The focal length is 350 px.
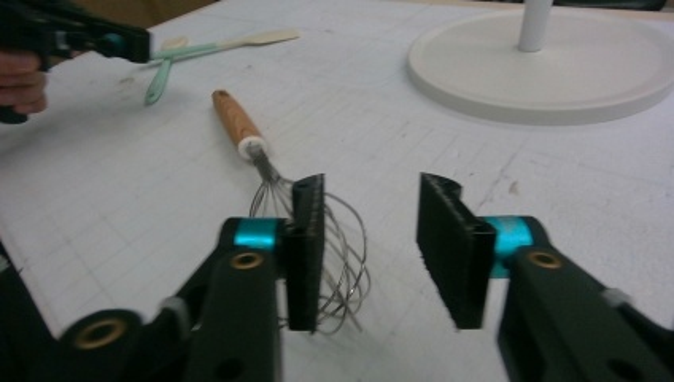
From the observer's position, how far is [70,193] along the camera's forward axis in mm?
256

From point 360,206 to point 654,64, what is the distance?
246 mm

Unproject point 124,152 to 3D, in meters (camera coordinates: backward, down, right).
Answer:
(-0.289, -0.032, -0.179)

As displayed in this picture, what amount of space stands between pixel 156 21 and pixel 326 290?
2.014m

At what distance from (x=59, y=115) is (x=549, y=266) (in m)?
0.460

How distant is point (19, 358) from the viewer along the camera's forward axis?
0.161m

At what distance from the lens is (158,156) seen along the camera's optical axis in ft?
0.904

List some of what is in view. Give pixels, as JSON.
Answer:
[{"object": "whisk wires", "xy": [333, 239]}]

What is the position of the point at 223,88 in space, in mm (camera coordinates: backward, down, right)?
(-355, -104, -118)

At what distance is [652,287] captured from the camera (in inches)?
5.74

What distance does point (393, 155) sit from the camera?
0.771 feet

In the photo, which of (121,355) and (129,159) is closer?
(121,355)

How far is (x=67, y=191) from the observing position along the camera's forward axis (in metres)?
0.258

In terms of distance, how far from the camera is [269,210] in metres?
0.212

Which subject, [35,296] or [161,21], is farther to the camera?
[161,21]

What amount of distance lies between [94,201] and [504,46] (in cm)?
35.6

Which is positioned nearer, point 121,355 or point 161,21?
point 121,355

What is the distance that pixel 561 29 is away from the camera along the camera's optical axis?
12.49 inches
